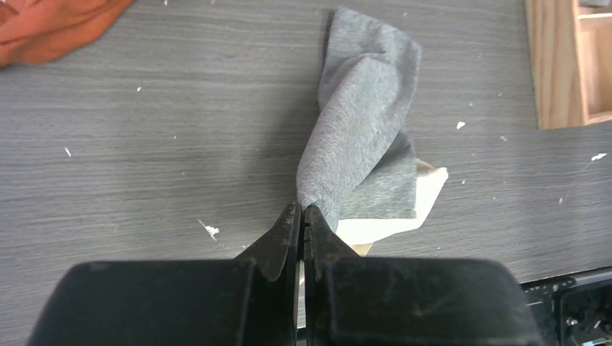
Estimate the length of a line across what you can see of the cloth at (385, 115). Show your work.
Actual span ≈ 19.9 cm
Opposite edges: (356, 243), (405, 33)
Span in pixels = √((405 - 356)² + (243 - 33)²) = 216 px
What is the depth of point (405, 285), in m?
0.032
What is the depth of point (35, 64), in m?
0.223
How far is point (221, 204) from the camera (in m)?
0.265
